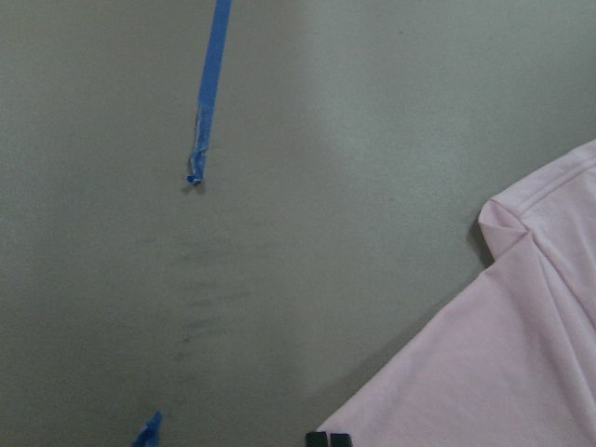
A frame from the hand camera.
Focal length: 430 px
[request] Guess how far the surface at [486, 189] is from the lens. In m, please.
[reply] 0.243 m
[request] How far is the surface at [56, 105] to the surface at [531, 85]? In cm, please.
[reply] 29.2 cm
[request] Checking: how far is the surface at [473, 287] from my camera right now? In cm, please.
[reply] 21.3 cm
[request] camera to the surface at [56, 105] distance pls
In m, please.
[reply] 0.235 m
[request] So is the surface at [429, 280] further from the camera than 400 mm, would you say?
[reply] no
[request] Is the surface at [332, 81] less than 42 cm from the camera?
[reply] yes
